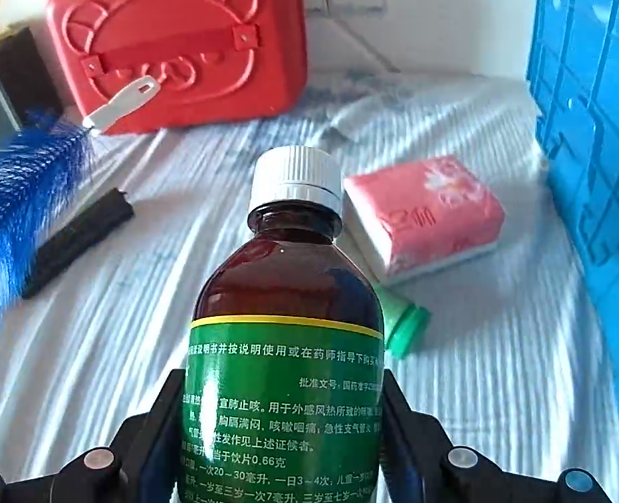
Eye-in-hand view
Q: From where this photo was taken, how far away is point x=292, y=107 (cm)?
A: 49.7 centimetres
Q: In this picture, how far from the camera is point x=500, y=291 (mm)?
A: 304 millimetres
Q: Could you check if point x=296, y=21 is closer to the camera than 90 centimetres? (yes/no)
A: Yes
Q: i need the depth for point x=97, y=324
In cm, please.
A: 30.7 centimetres
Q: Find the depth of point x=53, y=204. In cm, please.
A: 17.8 centimetres
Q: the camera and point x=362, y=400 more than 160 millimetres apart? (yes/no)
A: No
